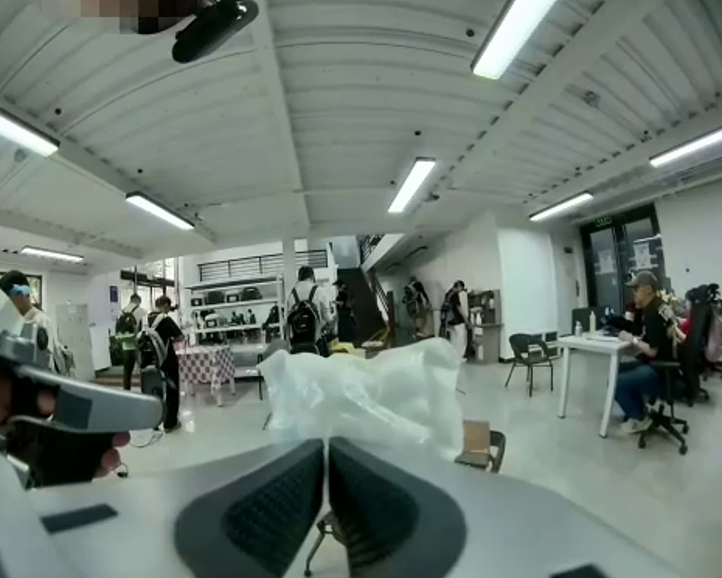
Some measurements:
How far is pixel x=505, y=207 from pixel x=486, y=313 (m)? Roughly 1.98 m.
Pixel x=317, y=201 vs pixel x=197, y=361: is the first one farther from the camera? Yes or no? Yes.
distance camera pixel x=269, y=156
Report lengths in m. I'd estimate 2.37 m.
What is the depth value of pixel x=486, y=313 (m)? Estimated at 4.13 m.
For the log: distance between pixel x=466, y=204 and pixel x=197, y=361 (m)? 4.98 m
